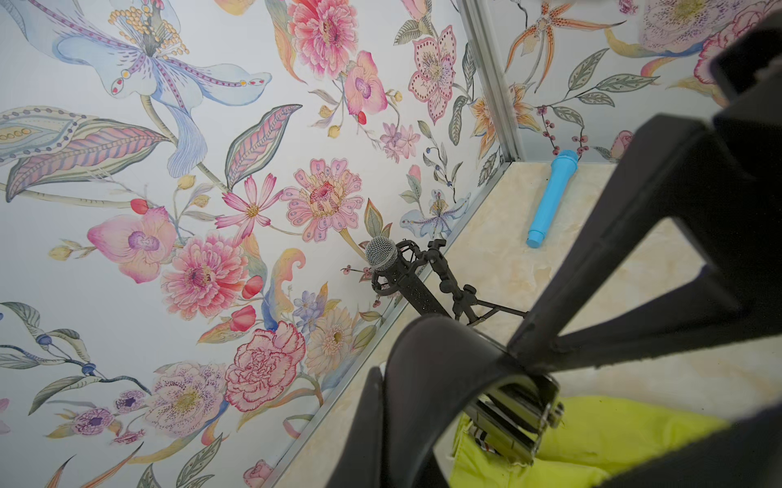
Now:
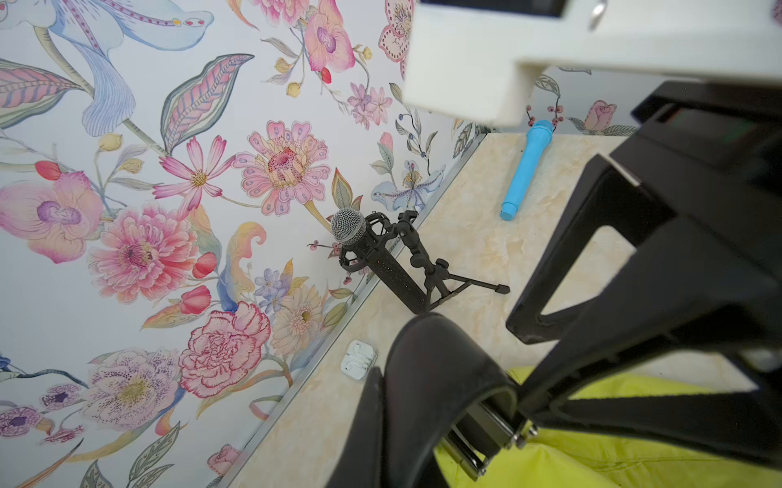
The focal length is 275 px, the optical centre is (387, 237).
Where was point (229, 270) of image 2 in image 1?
[272, 291]
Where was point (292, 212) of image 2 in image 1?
[329, 239]
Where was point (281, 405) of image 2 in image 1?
[312, 424]
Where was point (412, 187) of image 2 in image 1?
[438, 214]
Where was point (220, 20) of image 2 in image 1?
[277, 78]
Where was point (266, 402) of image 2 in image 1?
[298, 420]
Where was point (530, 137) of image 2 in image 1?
[555, 166]
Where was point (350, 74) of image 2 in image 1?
[382, 115]
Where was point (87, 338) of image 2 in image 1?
[154, 349]
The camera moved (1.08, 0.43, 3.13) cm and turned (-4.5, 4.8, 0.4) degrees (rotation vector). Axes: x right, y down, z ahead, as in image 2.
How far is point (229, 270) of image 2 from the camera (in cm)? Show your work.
Same point in image 1: (272, 291)
Lens distortion: small
Corrected for the turn = (272, 291) rotated by (4.5, -4.8, -0.4) degrees = (246, 271)
Shift in x = 246 - 229 = 17 px
Pixels from centre = 246 - 387 = -141 px
Depth = (focal length * move right - pixels from centre * move ahead) / shift = (275 * 1.08 - (-141) * 3.13) / 17 = (297 - (-441.33)) / 17 = 738.33 / 17 = 43.4 cm
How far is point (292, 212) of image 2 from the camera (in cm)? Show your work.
Same point in image 1: (329, 239)
Lens distortion: small
Corrected for the turn = (329, 239) rotated by (4.5, -4.8, -0.4) degrees = (304, 218)
Shift in x = 304 - 292 = 12 px
Pixels from centre = 304 - 387 = -83 px
Depth = (focal length * move right - pixels from centre * move ahead) / shift = (275 * 1.08 - (-83) * 3.13) / 12 = (297 - (-259.79)) / 12 = 556.79 / 12 = 46.4 cm
